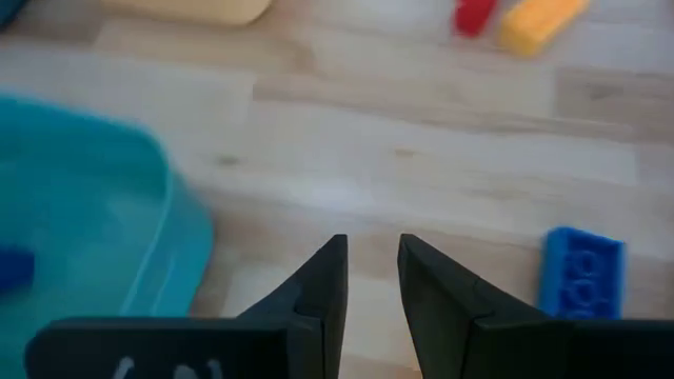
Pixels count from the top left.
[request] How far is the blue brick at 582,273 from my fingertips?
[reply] The blue brick at 582,273 is 14.8 cm away.
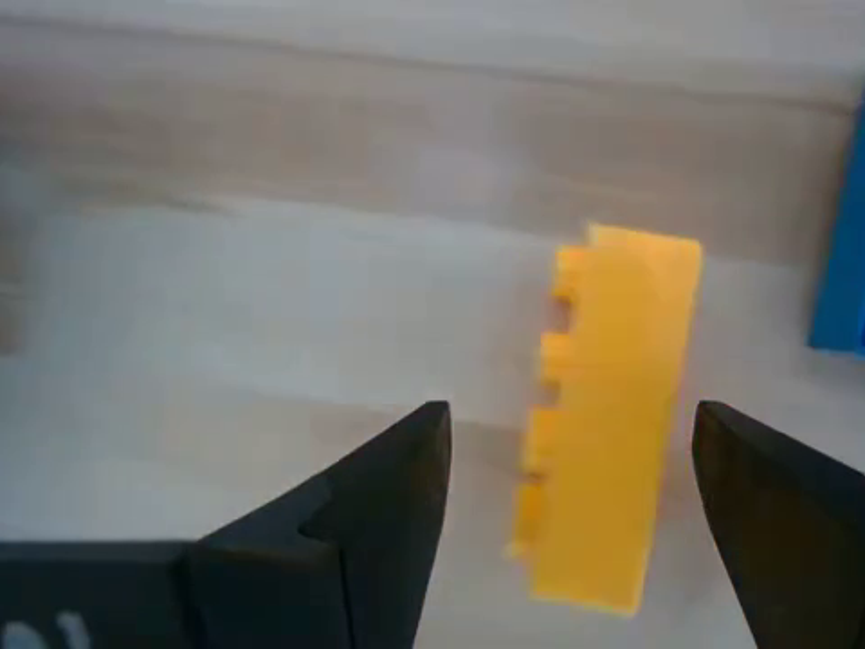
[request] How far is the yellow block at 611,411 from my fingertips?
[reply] The yellow block at 611,411 is 0.8 cm away.
